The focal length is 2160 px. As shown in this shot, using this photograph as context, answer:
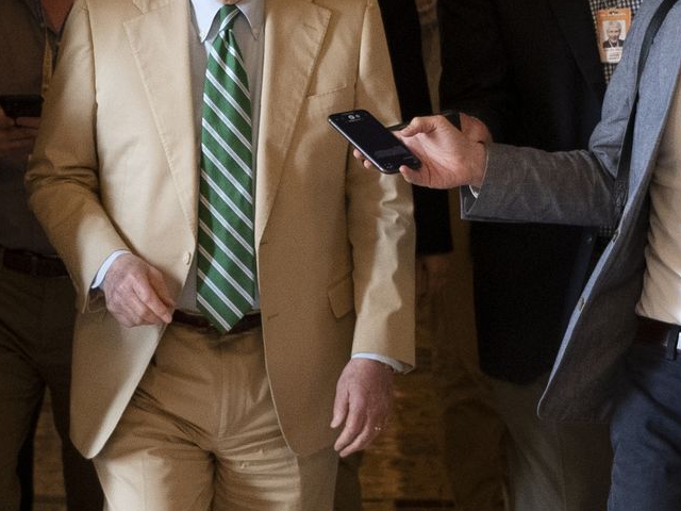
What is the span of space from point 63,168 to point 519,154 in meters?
0.77

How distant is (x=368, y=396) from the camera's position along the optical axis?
11.7ft

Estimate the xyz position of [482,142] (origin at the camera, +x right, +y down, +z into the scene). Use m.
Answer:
(0.22, -0.18, 3.44)

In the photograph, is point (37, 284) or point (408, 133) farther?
point (37, 284)

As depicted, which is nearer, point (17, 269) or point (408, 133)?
point (408, 133)

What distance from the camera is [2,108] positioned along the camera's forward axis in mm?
4033

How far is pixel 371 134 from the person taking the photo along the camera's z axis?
334 cm

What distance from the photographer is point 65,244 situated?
11.7 ft

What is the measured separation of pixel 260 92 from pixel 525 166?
1.55 ft

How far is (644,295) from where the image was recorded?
3.49 metres

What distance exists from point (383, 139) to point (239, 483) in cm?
70

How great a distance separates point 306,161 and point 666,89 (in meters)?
0.60

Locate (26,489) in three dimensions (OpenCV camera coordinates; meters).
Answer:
(-0.72, 0.54, 4.91)

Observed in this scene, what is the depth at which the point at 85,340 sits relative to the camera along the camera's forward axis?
368 cm

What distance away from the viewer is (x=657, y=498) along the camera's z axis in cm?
341

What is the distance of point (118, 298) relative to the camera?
11.4 feet

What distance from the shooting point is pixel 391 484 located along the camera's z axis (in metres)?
7.57

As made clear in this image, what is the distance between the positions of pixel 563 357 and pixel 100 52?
93 cm

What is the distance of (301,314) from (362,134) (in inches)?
16.3

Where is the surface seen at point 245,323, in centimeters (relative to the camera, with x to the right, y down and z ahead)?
(-16, 11, 364)

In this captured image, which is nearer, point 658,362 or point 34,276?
point 658,362
